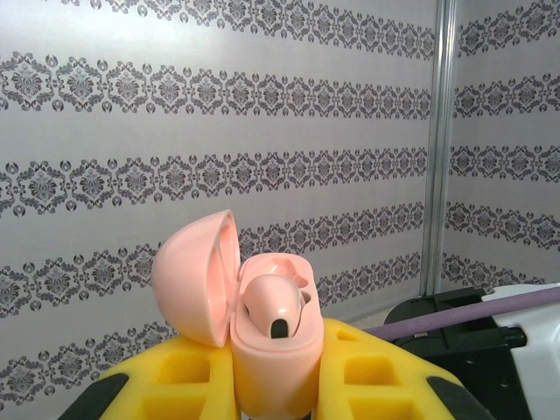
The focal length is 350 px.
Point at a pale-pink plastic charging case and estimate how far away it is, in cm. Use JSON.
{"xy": [199, 283], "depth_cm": 6.6}
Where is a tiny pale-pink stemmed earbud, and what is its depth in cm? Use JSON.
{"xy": [275, 302], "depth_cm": 7.1}
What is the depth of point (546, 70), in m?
0.644
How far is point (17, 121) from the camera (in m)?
0.434
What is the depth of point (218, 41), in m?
0.549
